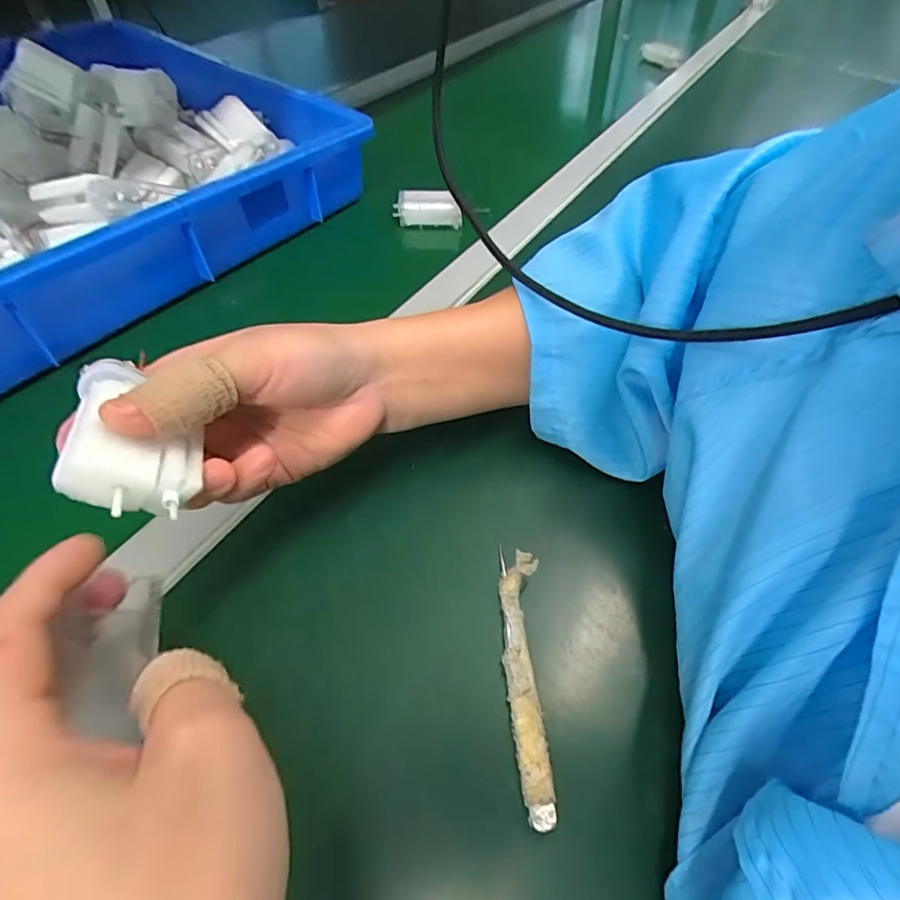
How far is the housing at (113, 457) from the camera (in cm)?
19.0
